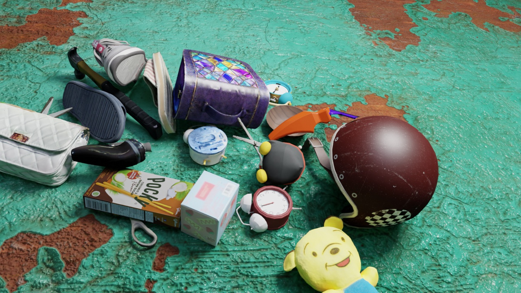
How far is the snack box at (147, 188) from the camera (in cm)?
74.2
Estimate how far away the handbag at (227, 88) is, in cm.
89.7
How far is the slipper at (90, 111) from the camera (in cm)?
86.3
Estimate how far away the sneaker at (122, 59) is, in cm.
89.9
